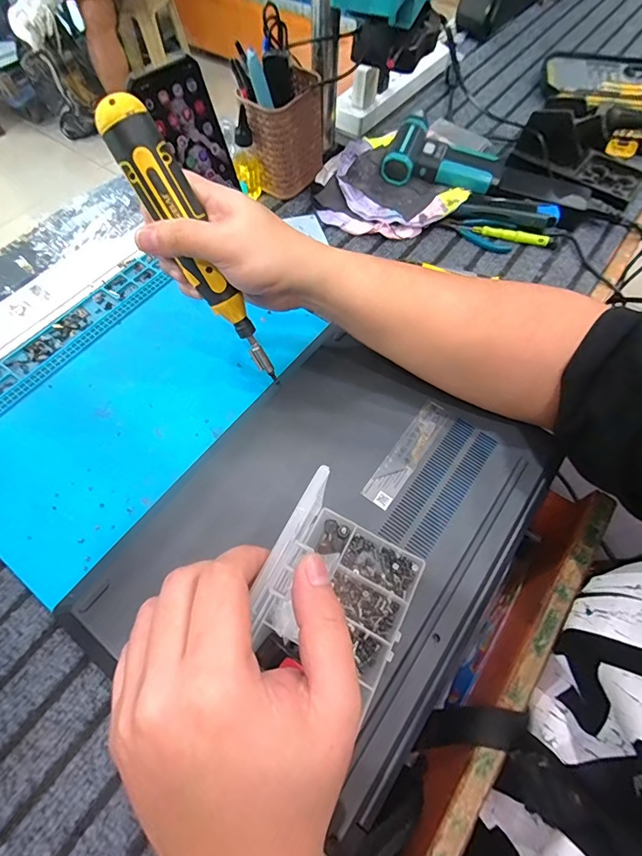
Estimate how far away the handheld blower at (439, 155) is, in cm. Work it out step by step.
Endpoints: (392, 140), (489, 193)
Real size: about 13.6 cm
Apparent size = sqrt((489 - 392)^2 + (193 - 140)^2) = 111 px
Focal length: about 420 px
Depth = focal length * real size / apparent size = 420 * 13.6 / 111 = 51.5 cm
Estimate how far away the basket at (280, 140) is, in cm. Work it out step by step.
Endpoints: (293, 65), (293, 198)
Real size: about 16.1 cm
Apparent size = 198 - 65 = 133 px
Depth = focal length * real size / apparent size = 420 * 16.1 / 133 = 50.8 cm
